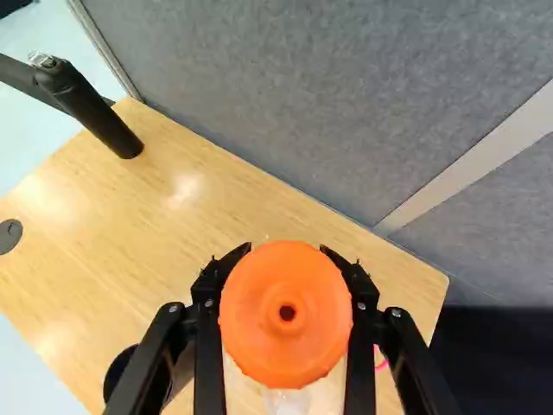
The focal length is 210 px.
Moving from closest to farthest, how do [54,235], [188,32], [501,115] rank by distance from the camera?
[501,115], [188,32], [54,235]

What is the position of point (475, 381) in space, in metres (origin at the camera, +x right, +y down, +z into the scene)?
(0.461, 0.399, 0.480)

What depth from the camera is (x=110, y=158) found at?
1.876ft

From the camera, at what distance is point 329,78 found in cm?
28.9

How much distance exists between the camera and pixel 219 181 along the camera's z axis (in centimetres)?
55.3

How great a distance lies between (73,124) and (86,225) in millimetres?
1666

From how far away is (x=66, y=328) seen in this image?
1.365ft

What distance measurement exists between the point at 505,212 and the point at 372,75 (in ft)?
0.92

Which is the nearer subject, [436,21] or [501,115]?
[436,21]

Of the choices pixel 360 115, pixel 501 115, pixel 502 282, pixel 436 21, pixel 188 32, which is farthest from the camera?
pixel 502 282

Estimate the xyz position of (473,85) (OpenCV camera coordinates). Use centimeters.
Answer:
(19.7, -13.6, 21.0)

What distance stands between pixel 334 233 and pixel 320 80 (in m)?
0.32

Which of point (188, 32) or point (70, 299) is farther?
point (70, 299)

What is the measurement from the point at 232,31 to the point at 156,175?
15.69 inches

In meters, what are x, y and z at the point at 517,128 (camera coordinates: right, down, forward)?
(0.251, -0.095, 0.215)

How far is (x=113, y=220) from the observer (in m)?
0.51

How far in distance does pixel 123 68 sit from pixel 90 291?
23.64 inches

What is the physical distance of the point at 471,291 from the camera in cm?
52.7

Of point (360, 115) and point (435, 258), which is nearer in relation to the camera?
point (360, 115)

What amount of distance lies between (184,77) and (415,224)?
60.5cm

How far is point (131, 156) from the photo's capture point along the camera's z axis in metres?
0.57

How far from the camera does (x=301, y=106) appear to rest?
1.166ft

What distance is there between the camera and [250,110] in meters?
0.43
